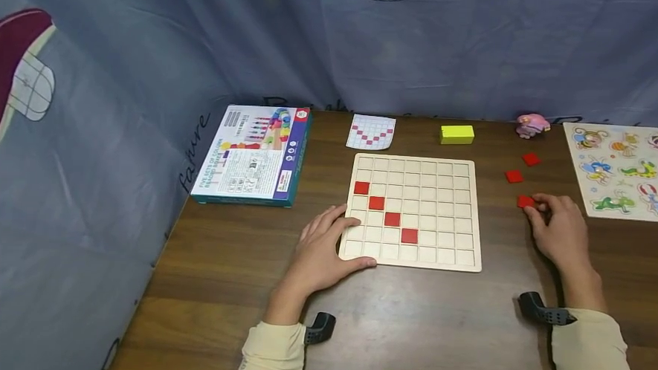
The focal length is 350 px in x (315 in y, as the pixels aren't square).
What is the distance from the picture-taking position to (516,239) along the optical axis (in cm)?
54.7

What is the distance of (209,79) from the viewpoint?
678mm

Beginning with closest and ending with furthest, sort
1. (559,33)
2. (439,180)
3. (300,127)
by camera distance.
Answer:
(559,33) < (439,180) < (300,127)

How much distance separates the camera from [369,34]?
50.7cm

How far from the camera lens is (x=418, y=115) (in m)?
0.703

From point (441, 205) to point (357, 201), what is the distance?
0.481 ft

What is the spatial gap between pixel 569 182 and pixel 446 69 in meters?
0.318

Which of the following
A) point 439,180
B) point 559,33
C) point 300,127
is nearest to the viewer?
point 559,33

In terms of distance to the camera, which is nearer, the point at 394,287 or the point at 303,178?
the point at 394,287

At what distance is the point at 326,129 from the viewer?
0.719m

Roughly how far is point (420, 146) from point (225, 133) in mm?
377

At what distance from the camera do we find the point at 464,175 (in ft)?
2.022

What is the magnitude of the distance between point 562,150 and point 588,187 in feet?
0.296

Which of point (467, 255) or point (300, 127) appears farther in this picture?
point (300, 127)

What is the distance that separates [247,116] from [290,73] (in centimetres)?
13.1

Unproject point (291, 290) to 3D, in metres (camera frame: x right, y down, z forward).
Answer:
(-0.049, 0.157, 0.501)

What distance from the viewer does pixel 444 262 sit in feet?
1.794

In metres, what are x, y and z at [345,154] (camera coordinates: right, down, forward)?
(0.032, -0.067, 0.677)

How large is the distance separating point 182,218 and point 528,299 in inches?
22.45

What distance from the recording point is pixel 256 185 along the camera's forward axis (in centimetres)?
62.5

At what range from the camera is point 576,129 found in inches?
25.01

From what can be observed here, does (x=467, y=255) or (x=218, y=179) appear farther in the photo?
(x=218, y=179)

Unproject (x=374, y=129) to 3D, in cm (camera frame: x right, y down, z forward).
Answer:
(9.2, -12.6, 69.8)
